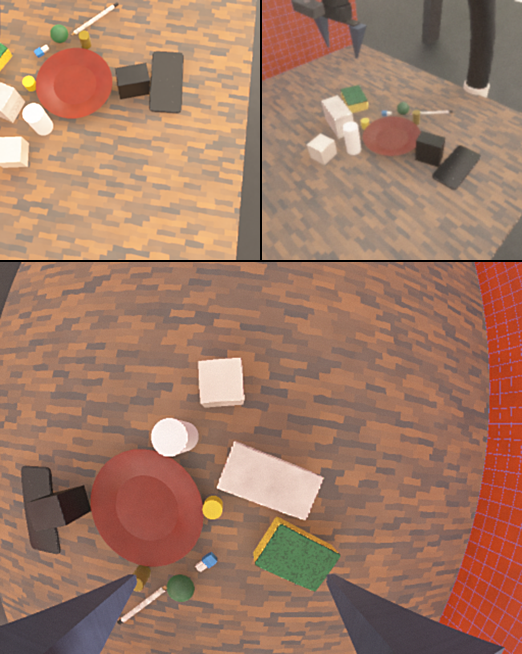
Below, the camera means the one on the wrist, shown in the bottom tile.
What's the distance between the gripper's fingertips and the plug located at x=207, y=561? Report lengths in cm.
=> Approximately 27.1 centimetres.
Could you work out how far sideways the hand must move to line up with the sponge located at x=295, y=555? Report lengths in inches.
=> I'd say 2.9 inches to the right.
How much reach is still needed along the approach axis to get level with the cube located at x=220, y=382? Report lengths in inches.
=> Approx. 7.9 inches.
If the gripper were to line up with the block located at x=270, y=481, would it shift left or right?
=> Hmm, right.
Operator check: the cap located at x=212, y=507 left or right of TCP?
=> Left, judging by the image.
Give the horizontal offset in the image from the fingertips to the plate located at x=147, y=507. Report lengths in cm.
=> It comes to 13.7 centimetres to the left.
